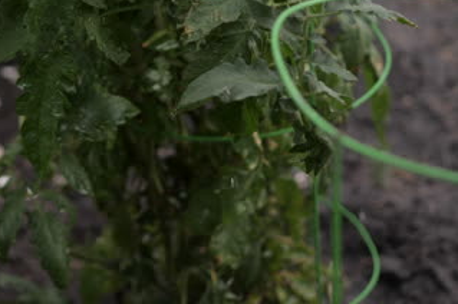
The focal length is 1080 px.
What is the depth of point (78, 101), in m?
1.29
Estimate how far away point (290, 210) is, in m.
1.71
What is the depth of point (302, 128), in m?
1.14
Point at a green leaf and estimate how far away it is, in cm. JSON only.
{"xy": [42, 112], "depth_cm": 115.3}
